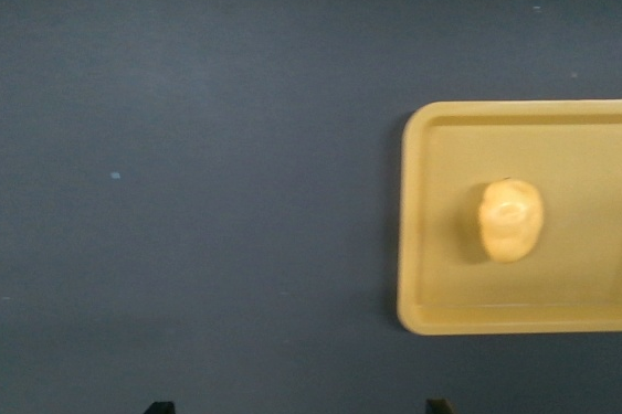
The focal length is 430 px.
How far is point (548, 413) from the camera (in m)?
0.580
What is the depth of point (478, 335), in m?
0.546
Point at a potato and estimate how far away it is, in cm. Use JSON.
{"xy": [509, 220], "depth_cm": 45.4}
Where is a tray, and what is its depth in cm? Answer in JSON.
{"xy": [427, 218], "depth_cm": 49.6}
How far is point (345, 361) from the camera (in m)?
0.558
